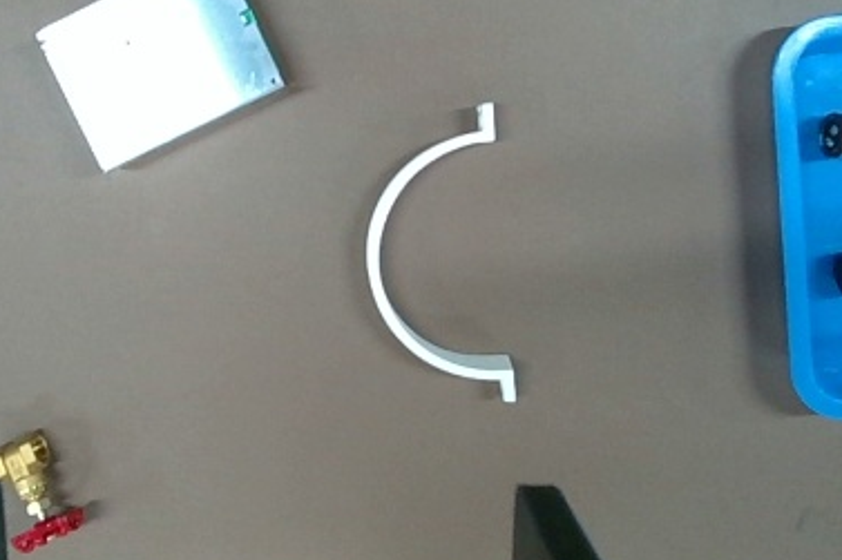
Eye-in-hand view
### Compute the lateral displacement of the white curved bracket from the center of the fingertips. (in centimeters)
Right 11.6 centimetres

### Along the direction of approach, how far does the white curved bracket lie ahead of the tips in centimeters?
41.1 centimetres

